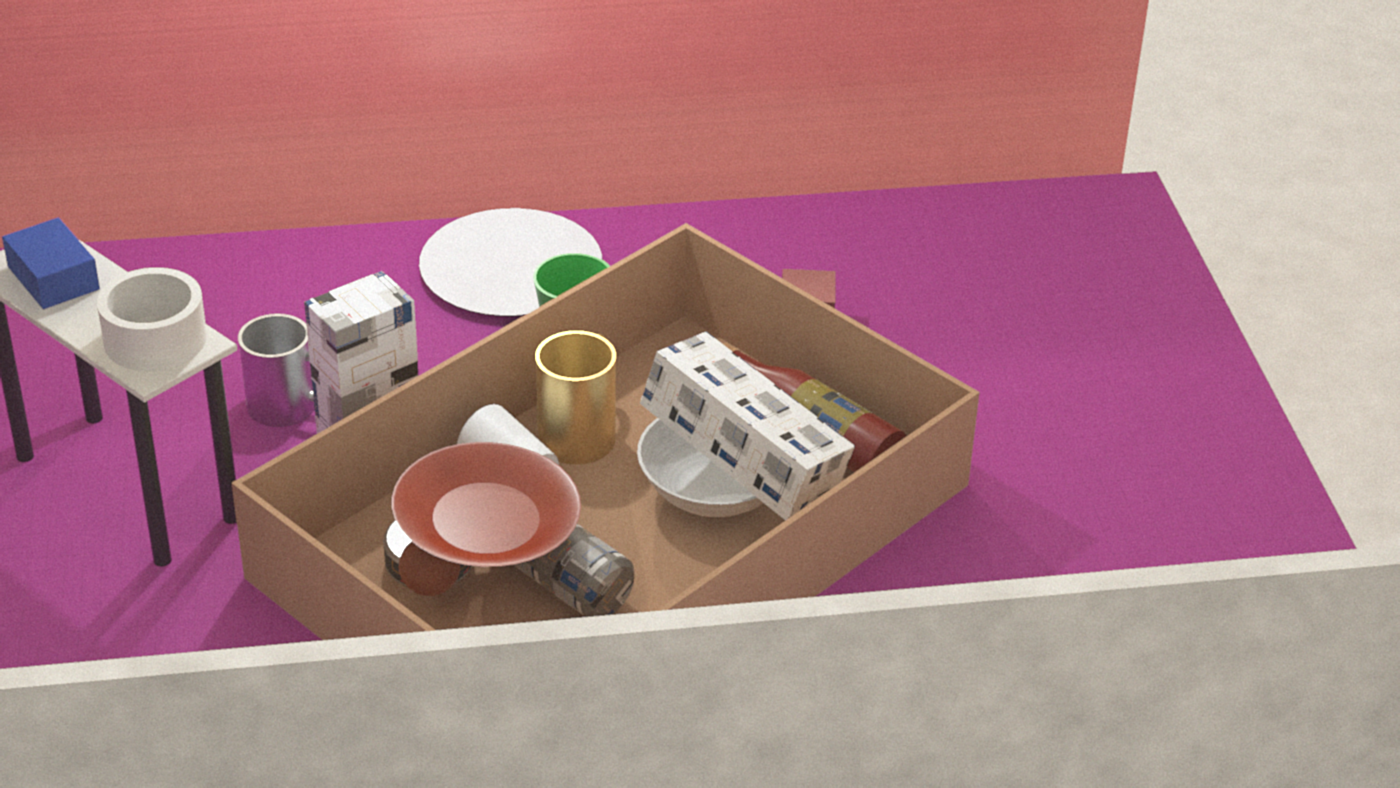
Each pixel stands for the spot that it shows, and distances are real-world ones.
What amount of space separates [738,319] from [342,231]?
0.494 m

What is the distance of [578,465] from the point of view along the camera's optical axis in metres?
2.456

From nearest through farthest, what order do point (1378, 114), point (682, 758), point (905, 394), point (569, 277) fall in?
point (682, 758) < point (905, 394) < point (569, 277) < point (1378, 114)

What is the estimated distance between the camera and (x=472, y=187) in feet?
9.650

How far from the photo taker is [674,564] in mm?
2346

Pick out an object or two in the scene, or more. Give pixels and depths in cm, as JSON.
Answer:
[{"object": "block", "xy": [51, 263], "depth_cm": 226.8}]

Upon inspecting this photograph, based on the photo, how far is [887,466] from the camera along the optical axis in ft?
7.567

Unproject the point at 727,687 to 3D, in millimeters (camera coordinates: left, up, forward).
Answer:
(-21, -221, 1833)

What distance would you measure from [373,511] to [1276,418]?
94.0 cm

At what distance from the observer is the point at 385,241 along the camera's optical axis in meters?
2.756

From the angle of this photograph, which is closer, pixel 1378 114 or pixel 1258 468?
pixel 1258 468

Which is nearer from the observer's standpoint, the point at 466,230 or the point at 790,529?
the point at 790,529

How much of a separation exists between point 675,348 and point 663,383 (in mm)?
37

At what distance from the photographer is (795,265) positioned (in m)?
2.738

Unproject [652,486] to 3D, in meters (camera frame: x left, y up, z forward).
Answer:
(0.047, -0.092, 2.434)

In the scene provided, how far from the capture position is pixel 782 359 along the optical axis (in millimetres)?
2565

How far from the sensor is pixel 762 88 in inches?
114.76

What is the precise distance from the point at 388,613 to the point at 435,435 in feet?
1.073
